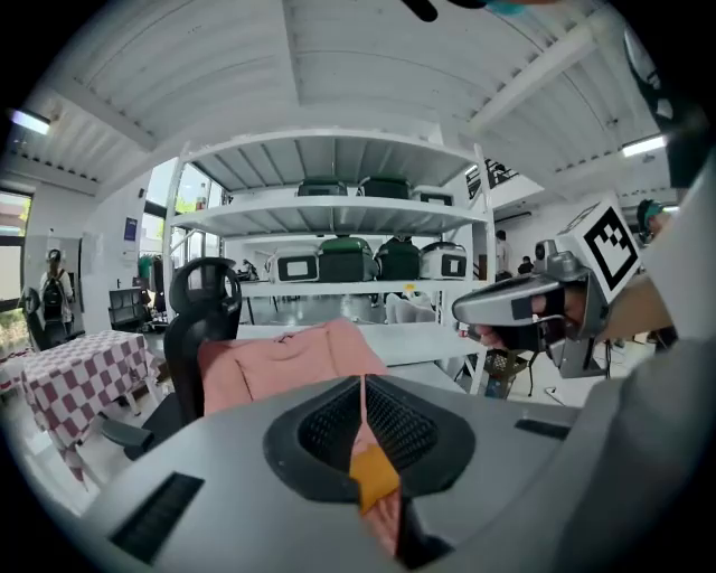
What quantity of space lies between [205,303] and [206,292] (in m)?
0.035

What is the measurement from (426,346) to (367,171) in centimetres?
130.0

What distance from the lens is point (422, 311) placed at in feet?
5.786

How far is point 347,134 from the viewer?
0.720 m

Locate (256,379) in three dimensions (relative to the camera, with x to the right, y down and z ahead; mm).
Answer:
(-354, 312, 478)

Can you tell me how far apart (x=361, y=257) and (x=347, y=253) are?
8.1cm

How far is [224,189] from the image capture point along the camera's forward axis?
43.00 inches

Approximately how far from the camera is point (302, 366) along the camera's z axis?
592mm

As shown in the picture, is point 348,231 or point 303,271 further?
point 348,231

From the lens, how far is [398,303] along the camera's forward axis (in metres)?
1.921

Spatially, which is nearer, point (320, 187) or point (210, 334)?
point (210, 334)

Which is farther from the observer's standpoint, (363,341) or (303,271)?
(303,271)

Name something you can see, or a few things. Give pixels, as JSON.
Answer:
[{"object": "pillow", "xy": [374, 480]}]

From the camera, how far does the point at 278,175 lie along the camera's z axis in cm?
105.9

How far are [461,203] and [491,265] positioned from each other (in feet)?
2.391

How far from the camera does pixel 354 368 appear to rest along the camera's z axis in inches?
25.44

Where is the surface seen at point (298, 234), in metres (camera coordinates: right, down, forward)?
(-0.514, -0.439, 1.294)

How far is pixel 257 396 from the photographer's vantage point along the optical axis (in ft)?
1.502
